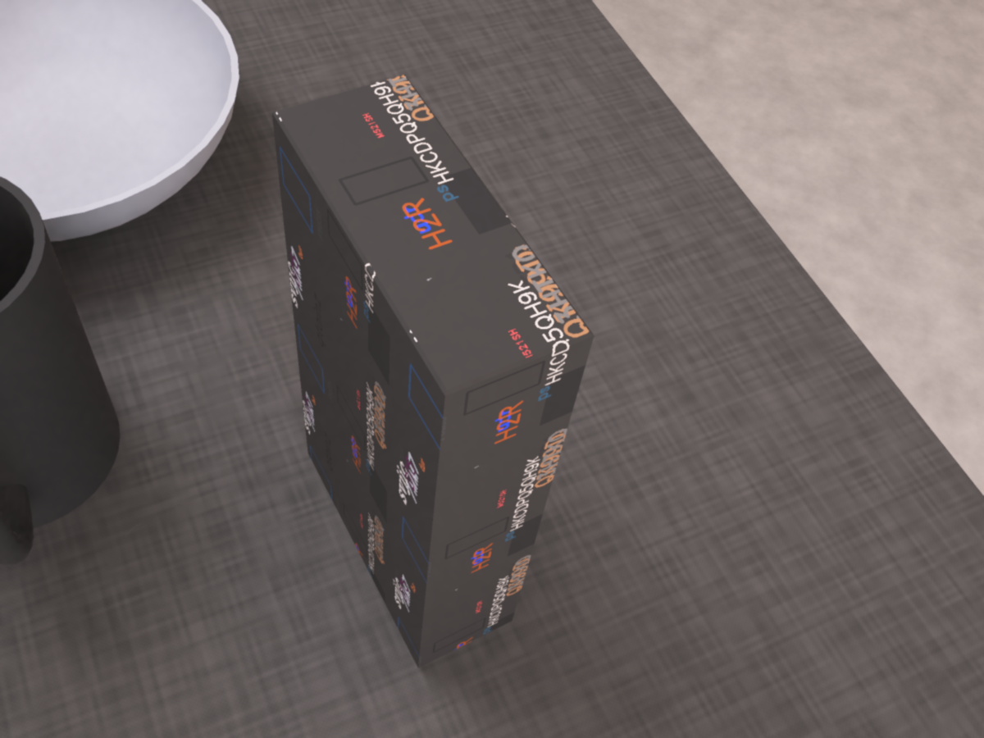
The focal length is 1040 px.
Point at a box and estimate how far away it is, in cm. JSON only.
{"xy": [423, 358], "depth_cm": 21.9}
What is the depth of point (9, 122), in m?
0.47
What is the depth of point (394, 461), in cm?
27.4
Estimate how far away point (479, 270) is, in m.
0.23
